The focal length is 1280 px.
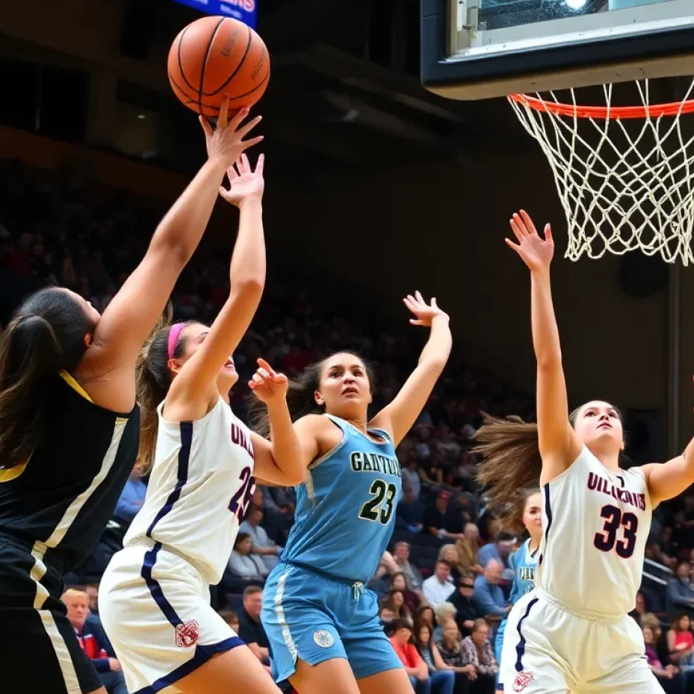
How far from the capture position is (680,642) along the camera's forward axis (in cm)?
1131

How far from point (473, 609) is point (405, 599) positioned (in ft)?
3.14

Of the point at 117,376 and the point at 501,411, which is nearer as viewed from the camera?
the point at 117,376

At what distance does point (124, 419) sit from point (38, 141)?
13.4m

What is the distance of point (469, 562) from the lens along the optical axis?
1085 centimetres

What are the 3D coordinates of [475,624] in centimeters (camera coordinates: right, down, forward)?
(98, 211, 972)

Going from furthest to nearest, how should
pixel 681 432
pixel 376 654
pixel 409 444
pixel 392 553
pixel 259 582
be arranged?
pixel 681 432 → pixel 409 444 → pixel 392 553 → pixel 259 582 → pixel 376 654

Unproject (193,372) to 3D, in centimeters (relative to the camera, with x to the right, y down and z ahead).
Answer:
(-46, 8, 381)

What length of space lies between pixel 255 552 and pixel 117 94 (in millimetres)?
8825

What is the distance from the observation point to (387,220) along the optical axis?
19572mm

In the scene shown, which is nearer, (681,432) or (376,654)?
(376,654)

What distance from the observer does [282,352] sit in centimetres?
1494

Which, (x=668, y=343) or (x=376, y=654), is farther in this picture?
(x=668, y=343)

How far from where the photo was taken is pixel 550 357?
4.45 m

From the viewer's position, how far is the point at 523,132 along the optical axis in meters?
17.0

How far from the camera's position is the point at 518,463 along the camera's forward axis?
5.40m

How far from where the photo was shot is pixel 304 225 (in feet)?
64.5

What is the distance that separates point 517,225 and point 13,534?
2349 millimetres

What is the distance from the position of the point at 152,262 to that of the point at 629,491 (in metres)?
2.37

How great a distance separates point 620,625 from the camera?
14.6ft

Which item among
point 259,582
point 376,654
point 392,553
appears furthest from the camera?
point 392,553

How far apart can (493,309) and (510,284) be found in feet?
1.52

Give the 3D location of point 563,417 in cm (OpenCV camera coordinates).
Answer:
(76, 25, 449)
